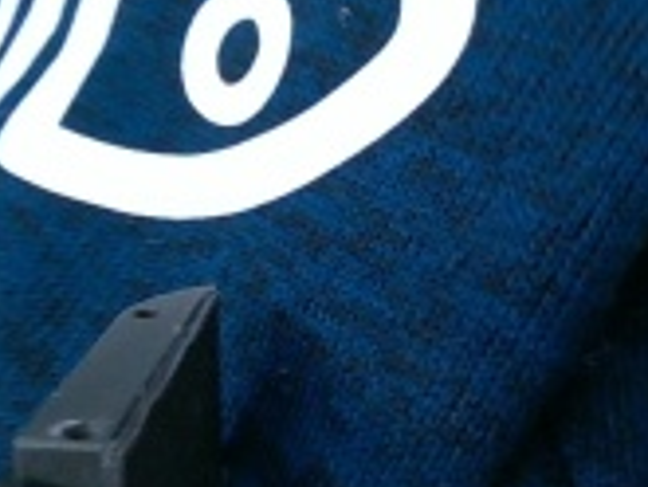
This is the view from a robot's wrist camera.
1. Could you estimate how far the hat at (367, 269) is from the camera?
9.9 cm
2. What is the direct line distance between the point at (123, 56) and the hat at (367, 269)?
5.8 cm
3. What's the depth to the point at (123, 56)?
13.3 cm
